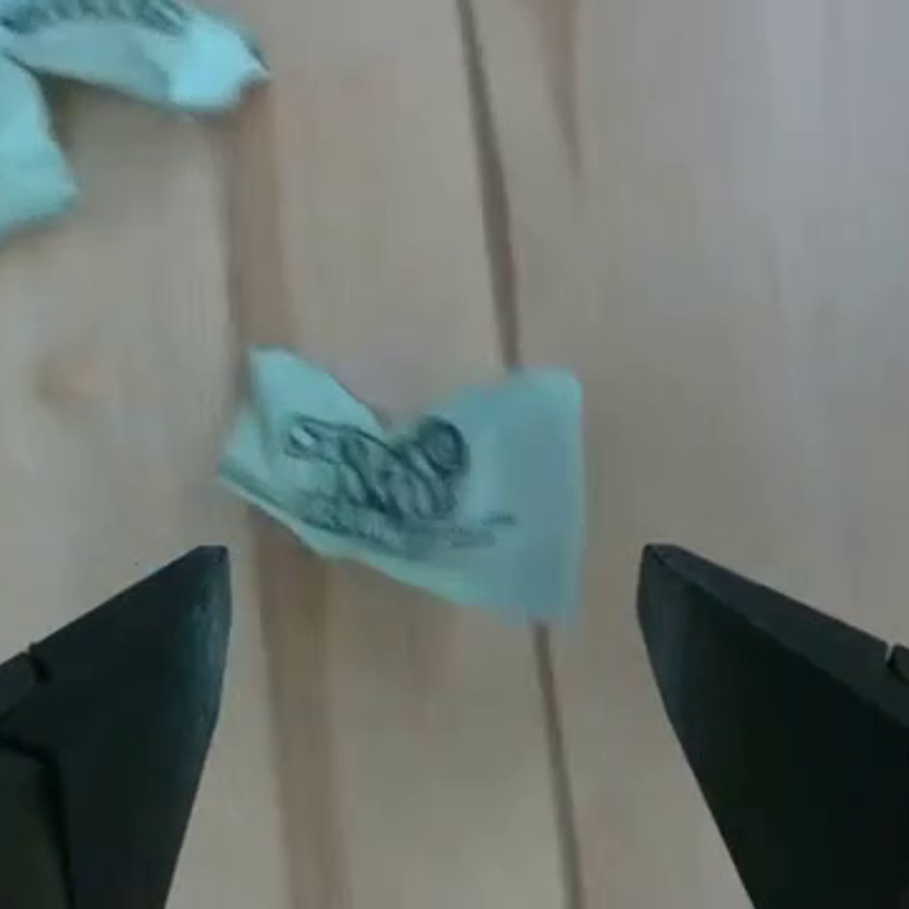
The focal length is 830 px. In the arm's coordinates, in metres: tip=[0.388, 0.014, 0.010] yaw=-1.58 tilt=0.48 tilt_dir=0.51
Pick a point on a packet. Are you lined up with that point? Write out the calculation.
Packet: at (407, 481)
Going straight down, the gripper lands at: (469, 578)
Offset right in the image: about -0.009 m
Offset up in the image: about 0.014 m
Image right, in the arm's axes = (cos(yaw), sin(yaw)) = (cos(-1.58), sin(-1.58)) = (-0.009, -1.000)
Image up, in the arm's axes = (-sin(yaw), cos(yaw)) = (1.000, -0.009)
Move = offset right * image right + offset up * image up = -0.009 * (-0.009, -1.000) + 0.014 * (1.000, -0.009) = (0.014, 0.009) m
Target = tip + move = (0.388, 0.014) + (0.014, 0.009) = (0.402, 0.023) m
Distance to move = sqrt(0.014^2 + 0.009^2) = 0.017 m
Lined up (within 0.02 m)? 0.017 < 0.02, so yes
